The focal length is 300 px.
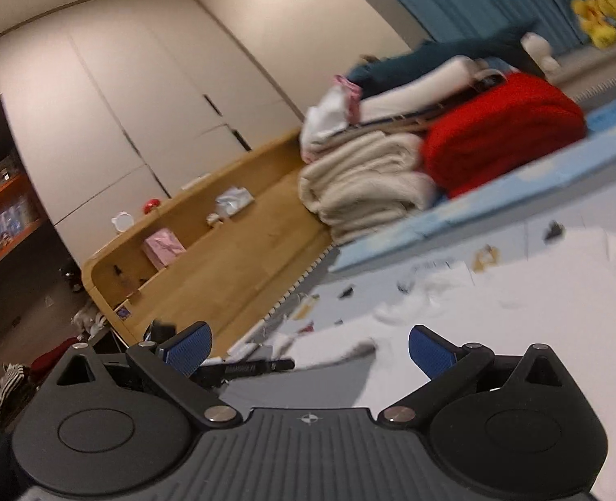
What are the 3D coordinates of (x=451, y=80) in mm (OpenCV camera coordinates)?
(458, -547, 788)

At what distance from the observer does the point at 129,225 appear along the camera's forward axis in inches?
43.16

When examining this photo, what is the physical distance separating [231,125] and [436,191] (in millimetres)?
1073

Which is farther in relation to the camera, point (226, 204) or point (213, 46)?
point (213, 46)

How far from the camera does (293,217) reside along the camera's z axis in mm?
1376

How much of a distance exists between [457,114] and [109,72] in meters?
1.597

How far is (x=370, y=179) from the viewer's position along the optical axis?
1.097 meters

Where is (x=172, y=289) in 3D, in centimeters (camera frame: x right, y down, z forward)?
(-49.1, 13.9, 102.3)

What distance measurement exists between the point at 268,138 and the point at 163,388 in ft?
5.435

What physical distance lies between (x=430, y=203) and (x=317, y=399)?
0.749 m

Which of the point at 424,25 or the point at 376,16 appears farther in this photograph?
the point at 424,25

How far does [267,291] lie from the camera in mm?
1220

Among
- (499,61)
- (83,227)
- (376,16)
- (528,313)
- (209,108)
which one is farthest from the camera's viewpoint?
(209,108)

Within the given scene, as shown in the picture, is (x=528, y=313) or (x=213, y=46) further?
(x=213, y=46)

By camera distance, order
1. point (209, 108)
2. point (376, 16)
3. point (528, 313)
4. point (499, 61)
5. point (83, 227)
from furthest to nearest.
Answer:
point (209, 108) > point (376, 16) > point (83, 227) > point (499, 61) > point (528, 313)

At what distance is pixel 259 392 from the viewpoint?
0.728m

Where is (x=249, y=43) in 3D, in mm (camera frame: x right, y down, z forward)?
(-374, -1317, 1586)

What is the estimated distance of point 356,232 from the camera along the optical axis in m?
1.274

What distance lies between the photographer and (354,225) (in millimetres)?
1261

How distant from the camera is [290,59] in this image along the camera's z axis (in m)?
1.532

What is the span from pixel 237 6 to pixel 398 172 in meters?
1.554

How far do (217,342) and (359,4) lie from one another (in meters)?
1.656

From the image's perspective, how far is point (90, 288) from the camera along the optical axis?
859 millimetres
